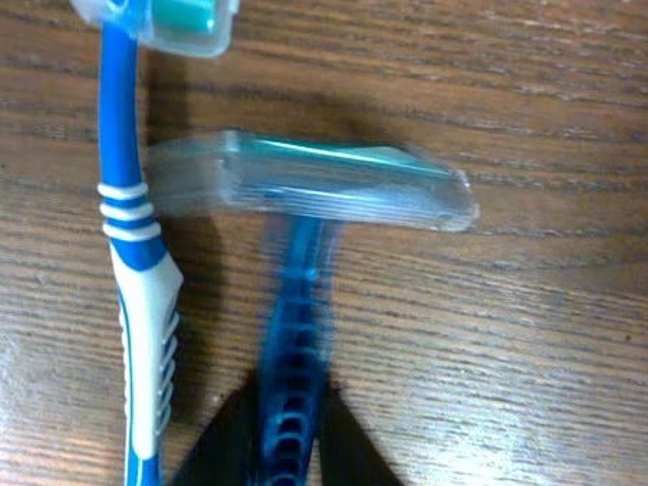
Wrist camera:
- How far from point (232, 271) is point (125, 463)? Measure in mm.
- About 49 millimetres
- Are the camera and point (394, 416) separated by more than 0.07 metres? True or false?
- True
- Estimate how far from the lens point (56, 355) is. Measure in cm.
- About 9.1 centimetres
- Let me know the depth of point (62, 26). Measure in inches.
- About 3.1 inches
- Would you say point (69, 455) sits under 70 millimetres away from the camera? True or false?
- False
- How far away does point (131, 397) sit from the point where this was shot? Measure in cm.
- About 9.0 centimetres
